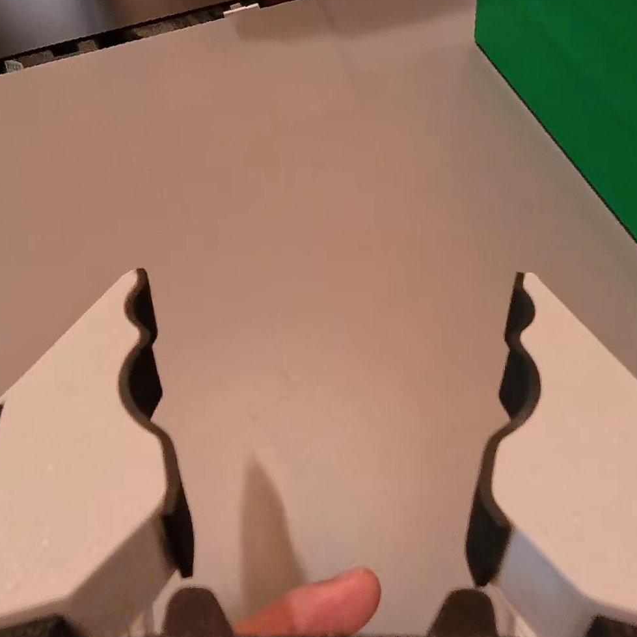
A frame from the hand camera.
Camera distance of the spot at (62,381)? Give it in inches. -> approximately 3.7in
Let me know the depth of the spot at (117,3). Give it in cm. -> approximately 41.3cm
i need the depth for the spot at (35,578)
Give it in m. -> approximately 0.063m
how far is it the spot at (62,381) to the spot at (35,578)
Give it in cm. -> approximately 3.8cm
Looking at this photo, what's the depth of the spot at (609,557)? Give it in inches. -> approximately 2.5in
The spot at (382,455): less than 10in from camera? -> yep
